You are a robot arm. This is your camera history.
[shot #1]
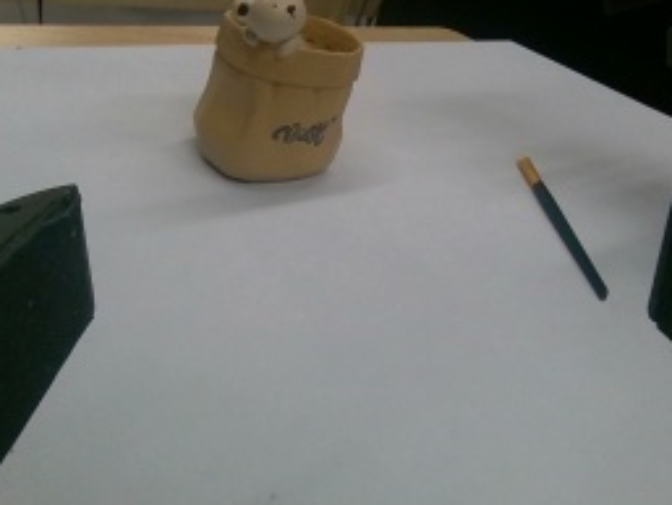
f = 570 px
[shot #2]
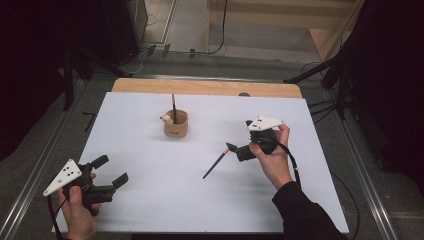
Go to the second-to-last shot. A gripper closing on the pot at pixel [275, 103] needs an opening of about 7.3 centimeters.
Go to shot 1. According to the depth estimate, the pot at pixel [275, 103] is 28.3 centimeters from the camera.
